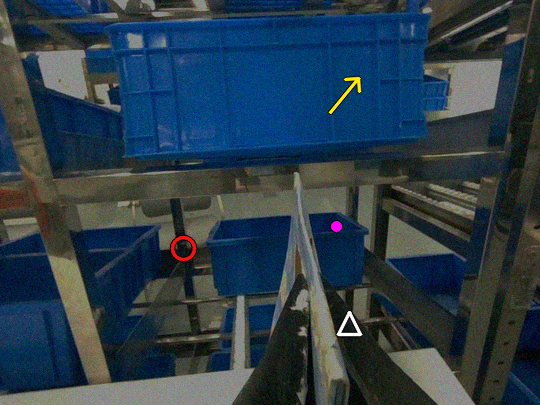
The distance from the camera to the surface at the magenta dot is 125 cm.
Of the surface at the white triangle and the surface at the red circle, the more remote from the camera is the surface at the red circle.
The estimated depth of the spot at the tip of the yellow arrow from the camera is 43 cm.
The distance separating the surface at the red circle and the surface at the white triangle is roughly 122 cm.
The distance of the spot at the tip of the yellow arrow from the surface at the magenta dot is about 86 cm.
